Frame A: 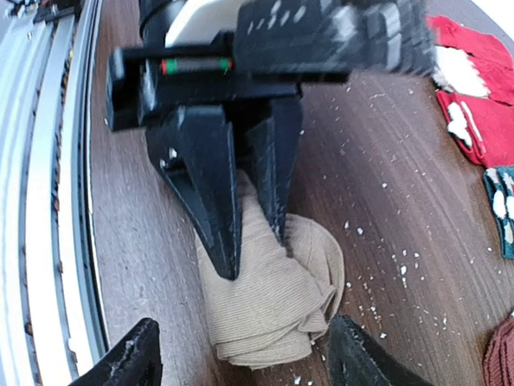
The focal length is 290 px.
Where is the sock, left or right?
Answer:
right
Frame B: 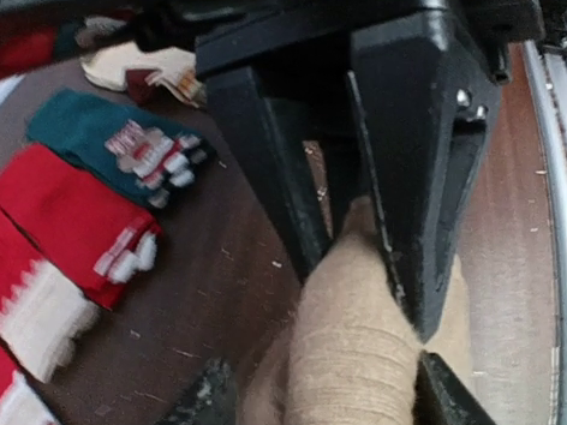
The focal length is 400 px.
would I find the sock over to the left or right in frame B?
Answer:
left
